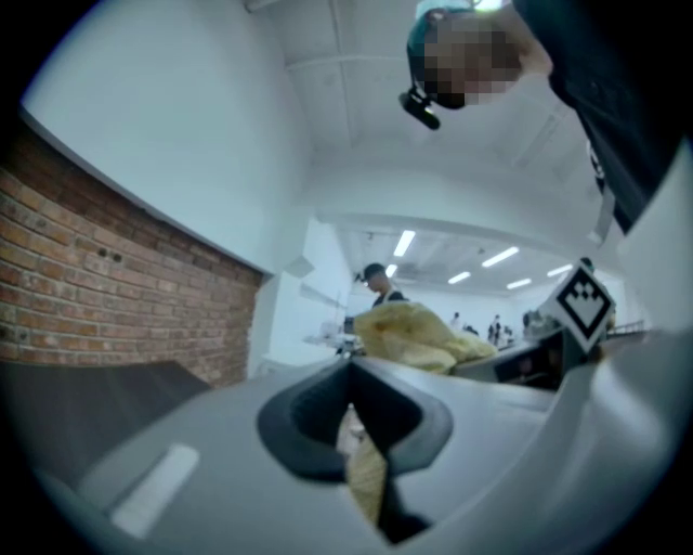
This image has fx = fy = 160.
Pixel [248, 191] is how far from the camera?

Approximately 0.87 metres

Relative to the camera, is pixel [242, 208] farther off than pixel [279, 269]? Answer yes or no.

No

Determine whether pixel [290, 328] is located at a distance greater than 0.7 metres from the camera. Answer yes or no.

Yes

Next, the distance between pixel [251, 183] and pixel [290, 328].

Approximately 1.29 metres

